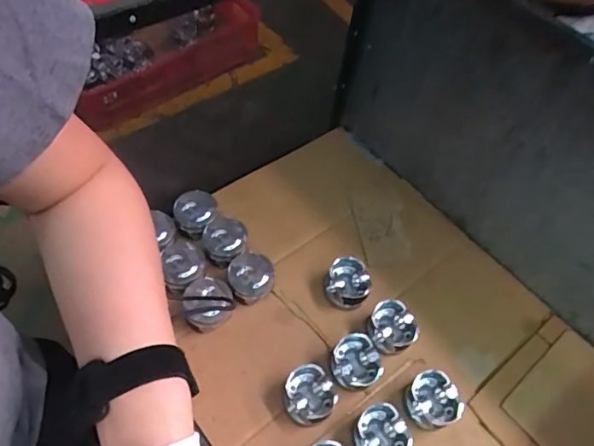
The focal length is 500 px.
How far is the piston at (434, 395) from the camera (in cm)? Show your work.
Edge pixels: (404, 403), (464, 403)
Physical span ≈ 10.0 cm
Apparent span = 464 - 404 = 60 px
Distance from the camera = focal length · physical span / apparent span = 500 · 10.0 / 60 = 83.3 cm
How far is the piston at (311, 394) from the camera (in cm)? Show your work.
Edge pixels: (309, 363), (309, 425)
Physical span ≈ 10.2 cm
Apparent span = 425 - 363 = 62 px
Distance from the camera = focal length · physical span / apparent span = 500 · 10.2 / 62 = 82.3 cm
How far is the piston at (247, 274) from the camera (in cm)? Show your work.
Edge pixels: (249, 251), (249, 304)
Physical span ≈ 10.0 cm
Apparent span = 304 - 251 = 53 px
Distance from the camera = focal length · physical span / apparent span = 500 · 10.0 / 53 = 94.3 cm
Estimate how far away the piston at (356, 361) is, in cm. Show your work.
Edge pixels: (356, 332), (356, 390)
Physical span ≈ 9.8 cm
Apparent span = 390 - 332 = 58 px
Distance from the camera = focal length · physical span / apparent span = 500 · 9.8 / 58 = 84.5 cm
